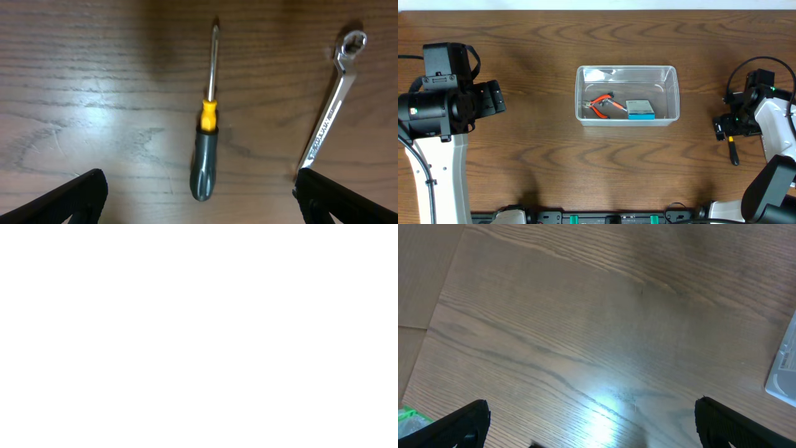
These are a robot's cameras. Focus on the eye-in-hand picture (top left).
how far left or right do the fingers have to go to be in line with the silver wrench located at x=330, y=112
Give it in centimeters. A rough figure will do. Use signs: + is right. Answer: 11
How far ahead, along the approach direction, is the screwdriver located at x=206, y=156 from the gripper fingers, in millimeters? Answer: 61
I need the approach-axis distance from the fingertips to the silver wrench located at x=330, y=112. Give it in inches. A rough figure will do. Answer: 3
